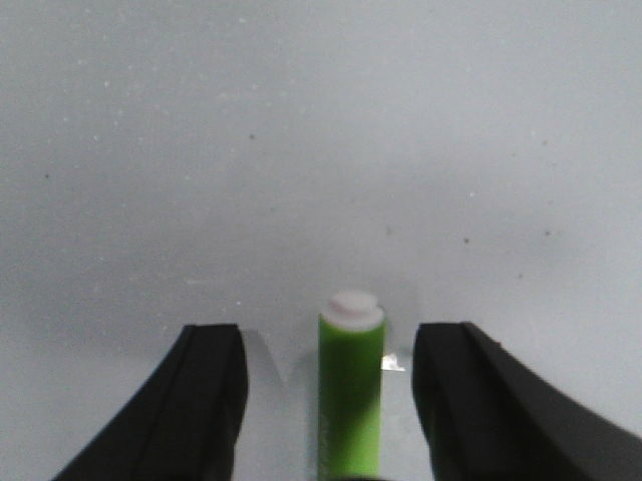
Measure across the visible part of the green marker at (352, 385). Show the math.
True size ≈ 1.4 cm
Edges: (319, 385), (380, 386)
Apparent size = √((380 - 319)² + (386 - 385)²) = 61 px
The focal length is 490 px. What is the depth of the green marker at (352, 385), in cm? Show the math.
Depth = focal length × true size / apparent size = 490 × 1.4 / 61 = 11.2 cm
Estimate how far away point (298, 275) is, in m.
0.127
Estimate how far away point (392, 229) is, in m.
0.125
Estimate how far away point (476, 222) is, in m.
0.126
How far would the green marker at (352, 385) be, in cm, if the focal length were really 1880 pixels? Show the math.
Depth = focal length × true size / apparent size = 1880 × 1.4 / 61 = 43.1 cm
